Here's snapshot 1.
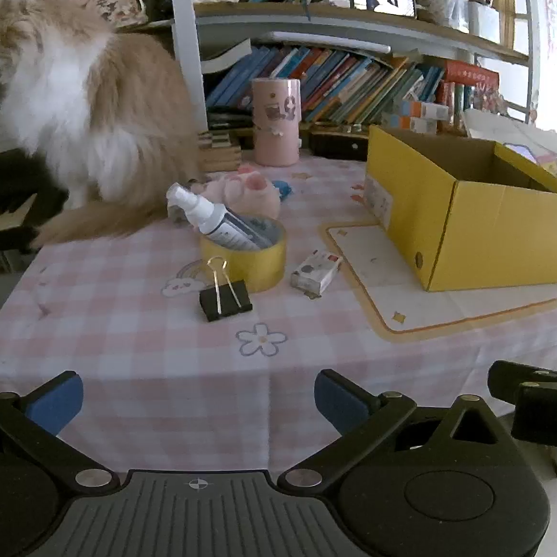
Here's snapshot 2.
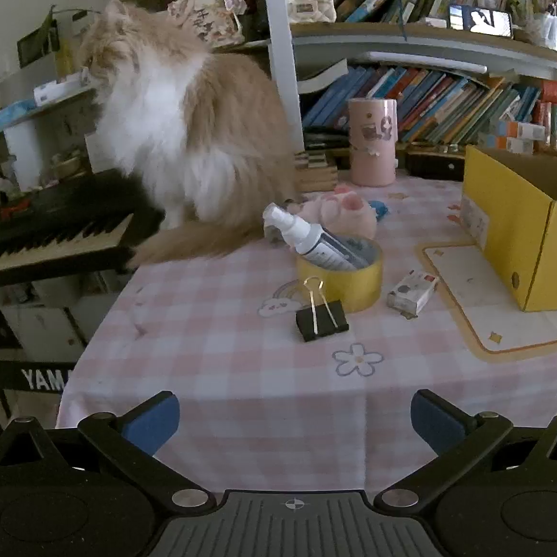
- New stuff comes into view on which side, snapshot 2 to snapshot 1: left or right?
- right
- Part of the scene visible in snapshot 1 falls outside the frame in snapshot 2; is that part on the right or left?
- right
